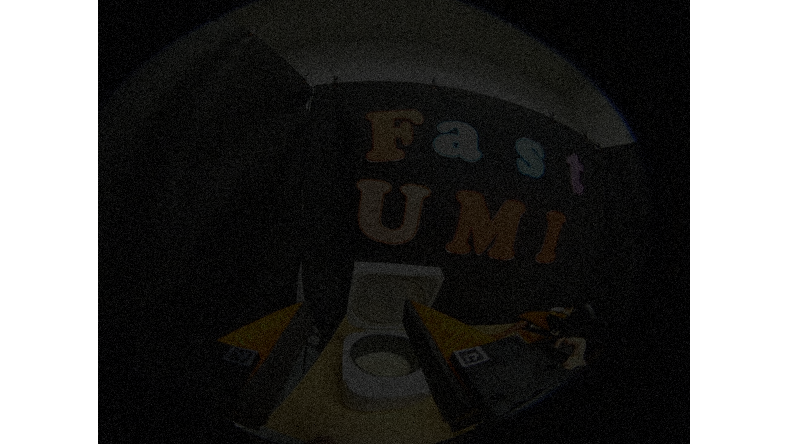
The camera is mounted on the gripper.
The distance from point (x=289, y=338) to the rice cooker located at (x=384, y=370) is 539 millimeters.
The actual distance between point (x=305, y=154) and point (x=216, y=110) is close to 595 millimeters.
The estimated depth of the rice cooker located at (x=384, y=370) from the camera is 427 millimeters.
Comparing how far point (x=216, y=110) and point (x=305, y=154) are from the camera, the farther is point (x=305, y=154).
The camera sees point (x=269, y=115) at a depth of 557 millimeters.
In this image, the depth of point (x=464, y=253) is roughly 849 millimeters.
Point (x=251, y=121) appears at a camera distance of 470 millimeters.
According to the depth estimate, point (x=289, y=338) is 86 millimeters from the camera.
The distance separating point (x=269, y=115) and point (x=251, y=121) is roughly 119 millimeters.
